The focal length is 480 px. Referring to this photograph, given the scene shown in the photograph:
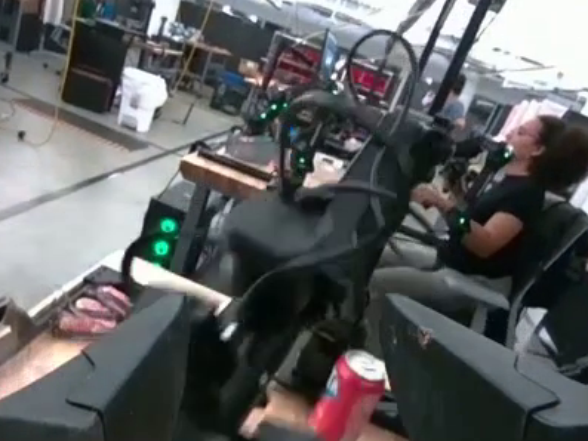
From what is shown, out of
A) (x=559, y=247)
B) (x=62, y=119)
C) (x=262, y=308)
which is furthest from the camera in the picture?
(x=62, y=119)

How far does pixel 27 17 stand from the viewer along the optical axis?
5.075 metres

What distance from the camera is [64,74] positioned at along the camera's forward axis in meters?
5.027

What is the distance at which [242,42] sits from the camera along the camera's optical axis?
5117 millimetres

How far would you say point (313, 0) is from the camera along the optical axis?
4.844 m

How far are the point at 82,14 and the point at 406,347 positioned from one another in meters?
5.734

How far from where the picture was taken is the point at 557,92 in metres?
4.543

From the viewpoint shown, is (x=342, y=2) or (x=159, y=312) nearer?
(x=159, y=312)

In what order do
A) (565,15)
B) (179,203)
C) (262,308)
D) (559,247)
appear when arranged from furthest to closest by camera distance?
1. (565,15)
2. (179,203)
3. (559,247)
4. (262,308)

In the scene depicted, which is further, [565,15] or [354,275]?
[565,15]

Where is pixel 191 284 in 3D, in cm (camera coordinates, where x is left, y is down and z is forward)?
(18.8, 11.8, 85.9)

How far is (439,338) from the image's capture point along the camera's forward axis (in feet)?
0.273

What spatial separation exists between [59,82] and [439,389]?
6396mm

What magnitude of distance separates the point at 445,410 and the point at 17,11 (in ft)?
19.932

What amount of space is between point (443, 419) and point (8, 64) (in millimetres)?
6489

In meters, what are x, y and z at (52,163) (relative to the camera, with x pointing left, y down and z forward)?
(1.888, -0.447, 3.586)

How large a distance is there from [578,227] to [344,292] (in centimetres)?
192.7

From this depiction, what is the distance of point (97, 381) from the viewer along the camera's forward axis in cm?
6.2

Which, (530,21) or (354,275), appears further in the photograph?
(530,21)

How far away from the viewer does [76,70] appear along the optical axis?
500.3 cm

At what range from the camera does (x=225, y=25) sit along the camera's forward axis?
508.0cm

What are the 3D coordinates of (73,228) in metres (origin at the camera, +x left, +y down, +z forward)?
(1.327, 0.048, 2.762)

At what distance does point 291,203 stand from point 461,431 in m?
0.260
